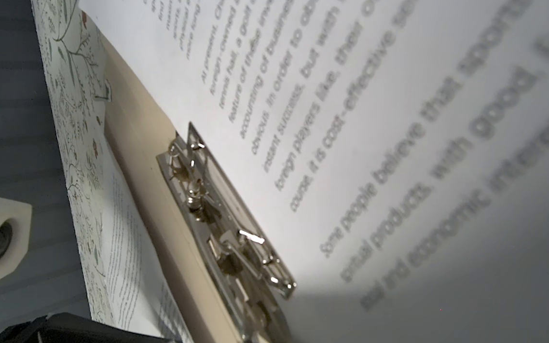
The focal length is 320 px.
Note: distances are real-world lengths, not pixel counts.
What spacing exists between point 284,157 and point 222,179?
0.117ft

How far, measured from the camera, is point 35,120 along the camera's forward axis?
54.1 cm

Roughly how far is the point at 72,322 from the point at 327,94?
19.9 cm

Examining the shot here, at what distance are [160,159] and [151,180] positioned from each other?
0.023 meters

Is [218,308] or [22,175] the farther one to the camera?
[22,175]

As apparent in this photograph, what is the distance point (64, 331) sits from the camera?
0.179 metres

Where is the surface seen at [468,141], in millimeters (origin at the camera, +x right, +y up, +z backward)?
(31, 4, -53)

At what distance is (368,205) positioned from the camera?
6.9 centimetres

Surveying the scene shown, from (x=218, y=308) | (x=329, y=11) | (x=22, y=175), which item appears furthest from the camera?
(x=22, y=175)

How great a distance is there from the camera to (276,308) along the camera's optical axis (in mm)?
103

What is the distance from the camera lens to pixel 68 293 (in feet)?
1.912

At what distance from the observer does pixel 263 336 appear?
0.106m

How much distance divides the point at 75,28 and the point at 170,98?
210 millimetres

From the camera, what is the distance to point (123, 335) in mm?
185

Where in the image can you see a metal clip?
(226, 228)

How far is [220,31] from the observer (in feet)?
0.317

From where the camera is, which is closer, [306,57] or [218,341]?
[306,57]

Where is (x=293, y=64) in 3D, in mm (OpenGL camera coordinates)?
(4, 23, -76)
